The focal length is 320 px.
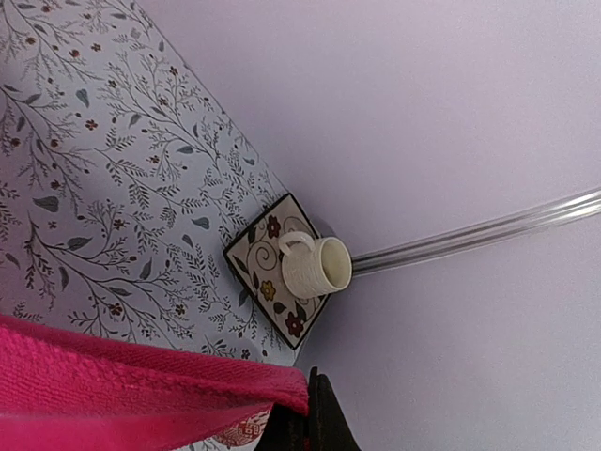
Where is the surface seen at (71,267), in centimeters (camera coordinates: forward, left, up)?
(29.9, 26.3, -5.0)

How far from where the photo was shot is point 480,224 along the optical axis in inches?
20.68

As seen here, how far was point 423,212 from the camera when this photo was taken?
1.828 ft

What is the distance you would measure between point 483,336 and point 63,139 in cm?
63.4

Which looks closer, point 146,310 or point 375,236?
point 146,310

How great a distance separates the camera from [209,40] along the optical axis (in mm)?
464

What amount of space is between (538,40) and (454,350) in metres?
0.46

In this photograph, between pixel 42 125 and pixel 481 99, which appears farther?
pixel 481 99

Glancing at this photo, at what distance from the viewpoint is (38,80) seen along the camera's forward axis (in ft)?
0.97

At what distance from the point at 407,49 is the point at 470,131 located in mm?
156

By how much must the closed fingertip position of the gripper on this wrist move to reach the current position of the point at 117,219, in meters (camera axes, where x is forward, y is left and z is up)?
(0.266, 0.234, 0.057)

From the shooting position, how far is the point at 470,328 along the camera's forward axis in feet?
1.39

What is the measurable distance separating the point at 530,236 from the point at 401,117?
1.023 feet

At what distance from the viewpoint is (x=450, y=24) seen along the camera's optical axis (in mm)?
337

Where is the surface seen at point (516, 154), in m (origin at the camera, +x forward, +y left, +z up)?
(0.419, -0.337, 0.108)

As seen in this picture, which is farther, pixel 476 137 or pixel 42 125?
pixel 476 137

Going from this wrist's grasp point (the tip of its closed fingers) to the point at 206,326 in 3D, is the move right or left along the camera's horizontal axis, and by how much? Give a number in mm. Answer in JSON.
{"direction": "left", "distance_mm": 135}

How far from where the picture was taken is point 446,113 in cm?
42.4

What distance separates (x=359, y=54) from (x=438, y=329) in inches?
17.14

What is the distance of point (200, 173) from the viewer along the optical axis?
1.578ft

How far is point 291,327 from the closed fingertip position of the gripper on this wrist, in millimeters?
451

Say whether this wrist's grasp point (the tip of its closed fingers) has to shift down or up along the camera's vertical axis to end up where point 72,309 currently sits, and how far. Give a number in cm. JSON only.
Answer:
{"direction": "down", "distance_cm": 4.4}

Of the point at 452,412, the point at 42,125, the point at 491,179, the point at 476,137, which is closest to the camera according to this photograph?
the point at 42,125

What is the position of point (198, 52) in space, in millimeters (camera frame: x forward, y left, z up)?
(485, 180, 298)

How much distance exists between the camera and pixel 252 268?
49.8 centimetres

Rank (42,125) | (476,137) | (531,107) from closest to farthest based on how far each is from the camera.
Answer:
(42,125)
(531,107)
(476,137)

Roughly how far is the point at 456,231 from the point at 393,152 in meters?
0.20
